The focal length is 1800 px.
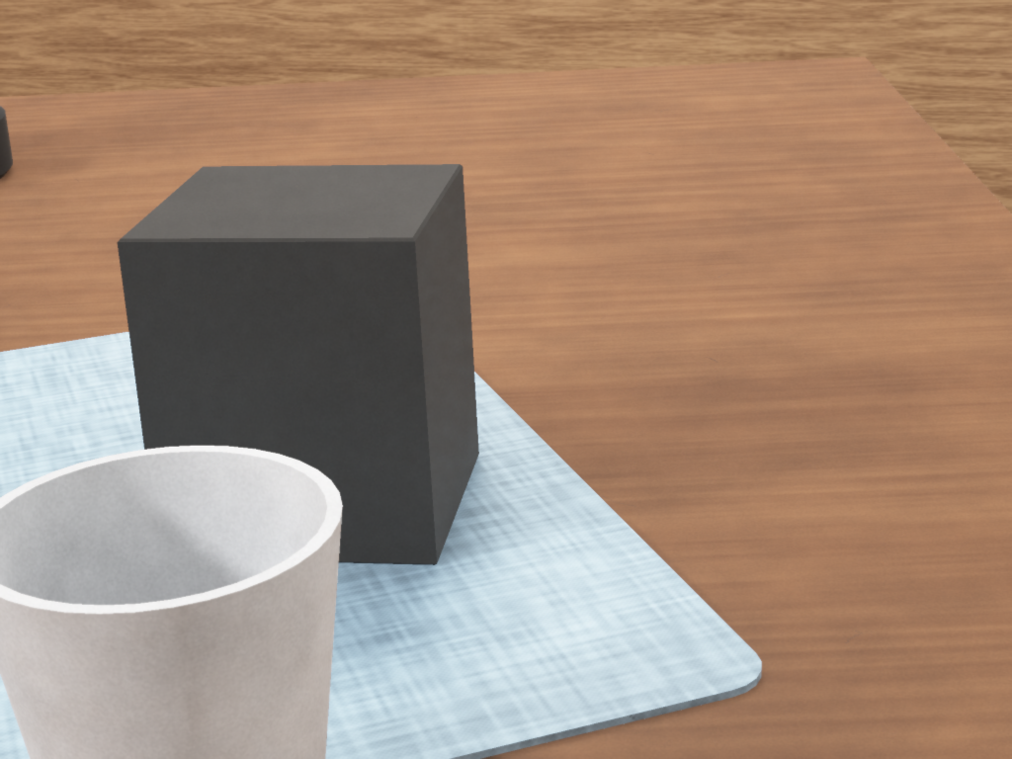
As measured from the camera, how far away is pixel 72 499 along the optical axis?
15.10 inches

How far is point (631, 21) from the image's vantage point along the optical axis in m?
3.209

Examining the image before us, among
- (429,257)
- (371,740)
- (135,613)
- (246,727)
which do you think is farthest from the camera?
(429,257)

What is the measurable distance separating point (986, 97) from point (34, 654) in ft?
9.637

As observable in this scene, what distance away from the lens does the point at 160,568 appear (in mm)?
395

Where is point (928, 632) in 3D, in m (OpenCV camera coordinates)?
(0.109, 0.065, 0.465)

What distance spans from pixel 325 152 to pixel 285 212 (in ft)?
1.551

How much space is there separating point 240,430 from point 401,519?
0.051 metres

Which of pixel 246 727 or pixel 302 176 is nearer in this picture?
pixel 246 727

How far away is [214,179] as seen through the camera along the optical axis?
53.8cm

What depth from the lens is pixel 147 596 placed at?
39.6 cm

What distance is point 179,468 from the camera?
391 mm

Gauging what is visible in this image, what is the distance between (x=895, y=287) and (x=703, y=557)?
0.812ft

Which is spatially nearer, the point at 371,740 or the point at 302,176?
the point at 371,740

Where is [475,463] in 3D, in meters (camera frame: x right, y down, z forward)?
(-0.010, 0.027, 0.572)

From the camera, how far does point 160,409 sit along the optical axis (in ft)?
1.644

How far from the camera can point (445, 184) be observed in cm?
52.1

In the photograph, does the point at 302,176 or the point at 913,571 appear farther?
the point at 302,176

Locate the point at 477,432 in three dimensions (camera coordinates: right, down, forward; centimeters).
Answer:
(-0.9, 1.7, 57.4)

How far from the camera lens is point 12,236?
2.769 feet

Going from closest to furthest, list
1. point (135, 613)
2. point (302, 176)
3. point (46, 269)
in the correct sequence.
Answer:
point (135, 613) < point (302, 176) < point (46, 269)

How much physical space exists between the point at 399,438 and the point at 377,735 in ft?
0.313

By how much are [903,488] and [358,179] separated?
0.619 feet
